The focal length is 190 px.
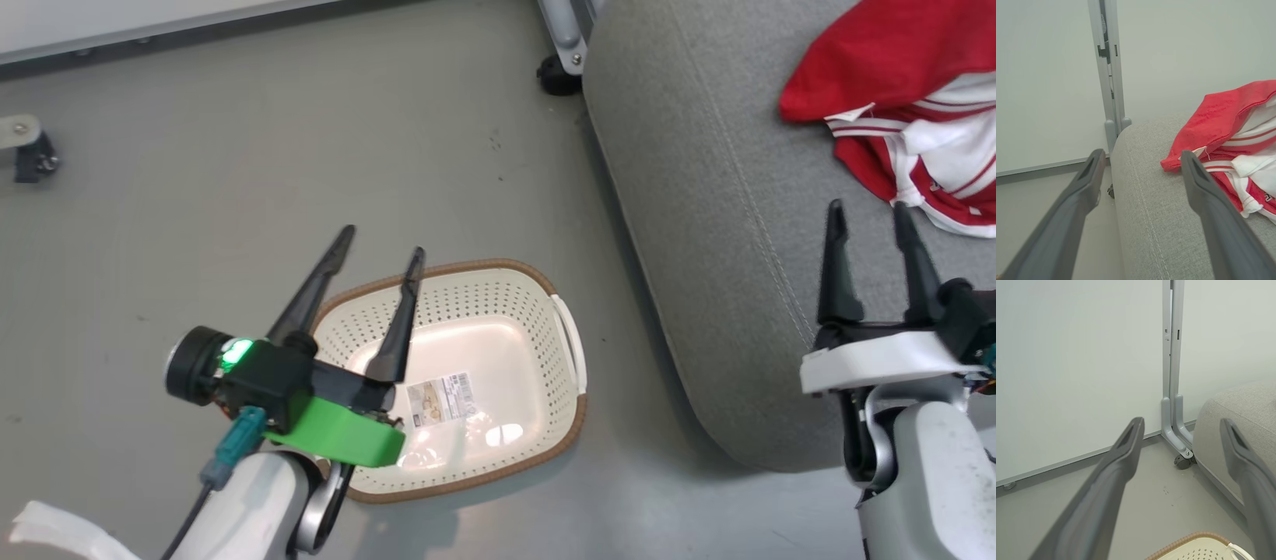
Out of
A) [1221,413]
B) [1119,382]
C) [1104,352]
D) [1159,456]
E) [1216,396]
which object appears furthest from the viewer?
[1159,456]

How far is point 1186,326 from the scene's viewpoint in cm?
69.0

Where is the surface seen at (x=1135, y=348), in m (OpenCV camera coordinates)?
(0.001, -0.247, 0.659)

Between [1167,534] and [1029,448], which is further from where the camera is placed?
[1029,448]

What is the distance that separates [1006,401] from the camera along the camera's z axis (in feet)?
1.950

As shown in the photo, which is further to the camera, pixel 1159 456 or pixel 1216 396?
pixel 1159 456

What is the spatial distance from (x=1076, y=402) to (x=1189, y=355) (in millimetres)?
465

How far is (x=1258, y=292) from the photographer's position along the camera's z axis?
29.02 inches

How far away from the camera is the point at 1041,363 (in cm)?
58.3

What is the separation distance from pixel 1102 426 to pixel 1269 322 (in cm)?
95.8

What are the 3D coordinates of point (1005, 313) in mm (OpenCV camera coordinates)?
(-310, -257, 503)

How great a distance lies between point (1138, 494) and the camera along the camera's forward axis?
68.0 centimetres

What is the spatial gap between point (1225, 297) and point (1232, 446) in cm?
85.0

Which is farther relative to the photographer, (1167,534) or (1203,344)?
(1203,344)

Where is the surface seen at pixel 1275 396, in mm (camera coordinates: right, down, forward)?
(392, -68, 470)

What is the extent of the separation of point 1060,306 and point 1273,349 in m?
1.072

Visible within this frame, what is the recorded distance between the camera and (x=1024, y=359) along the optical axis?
562 mm

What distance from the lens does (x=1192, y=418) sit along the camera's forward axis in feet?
3.007

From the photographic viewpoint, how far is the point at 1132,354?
0.664m

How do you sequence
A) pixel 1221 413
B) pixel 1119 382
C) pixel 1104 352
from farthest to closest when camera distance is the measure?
pixel 1119 382 > pixel 1104 352 > pixel 1221 413

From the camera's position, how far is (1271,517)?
5.4 cm

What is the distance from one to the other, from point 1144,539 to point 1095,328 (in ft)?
2.060

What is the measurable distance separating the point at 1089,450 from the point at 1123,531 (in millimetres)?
320
